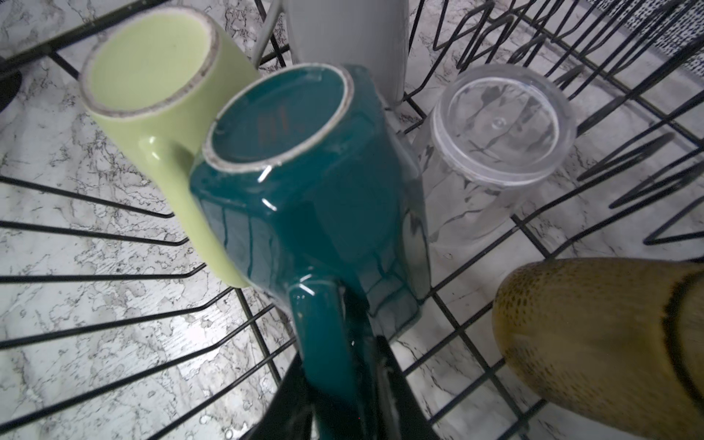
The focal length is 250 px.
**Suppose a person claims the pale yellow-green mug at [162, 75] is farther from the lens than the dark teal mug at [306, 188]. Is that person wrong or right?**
Right

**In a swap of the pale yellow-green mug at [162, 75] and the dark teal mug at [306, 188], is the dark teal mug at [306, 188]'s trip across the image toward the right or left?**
Left

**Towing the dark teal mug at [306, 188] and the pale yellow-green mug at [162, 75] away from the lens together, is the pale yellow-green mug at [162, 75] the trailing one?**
No

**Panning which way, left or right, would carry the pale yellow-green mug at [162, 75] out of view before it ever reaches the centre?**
Right

